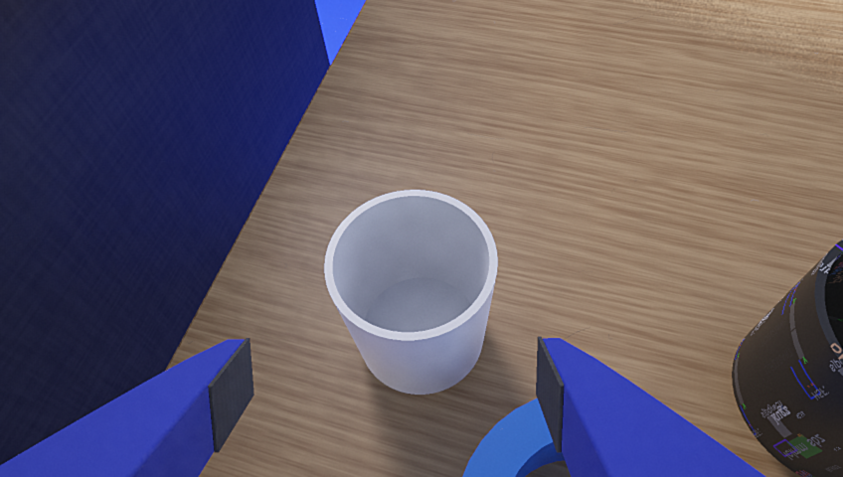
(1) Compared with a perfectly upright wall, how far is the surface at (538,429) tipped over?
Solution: Roughly 90 deg
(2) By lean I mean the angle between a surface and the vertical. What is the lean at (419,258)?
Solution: Roughly 3 deg
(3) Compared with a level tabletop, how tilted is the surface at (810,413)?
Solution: Roughly 90 deg
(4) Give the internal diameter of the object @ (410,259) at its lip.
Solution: Roughly 7 centimetres
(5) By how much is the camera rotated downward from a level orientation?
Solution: Roughly 58 deg
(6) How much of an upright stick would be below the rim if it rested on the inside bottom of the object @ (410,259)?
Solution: Roughly 7 centimetres
